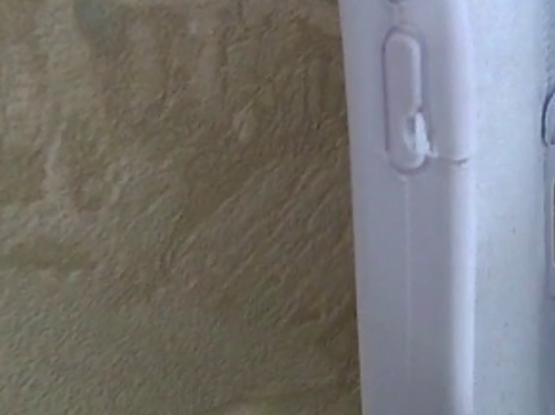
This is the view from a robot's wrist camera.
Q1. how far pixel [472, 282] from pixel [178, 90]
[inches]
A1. 2.0

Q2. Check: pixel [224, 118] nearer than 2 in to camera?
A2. no

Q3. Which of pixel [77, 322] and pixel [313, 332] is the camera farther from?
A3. pixel [313, 332]

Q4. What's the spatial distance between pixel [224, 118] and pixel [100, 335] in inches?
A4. 1.3

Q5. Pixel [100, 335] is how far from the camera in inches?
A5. 3.8

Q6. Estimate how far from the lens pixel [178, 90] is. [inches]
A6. 4.0

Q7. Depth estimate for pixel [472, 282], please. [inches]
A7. 2.7

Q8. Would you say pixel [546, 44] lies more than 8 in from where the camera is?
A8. no

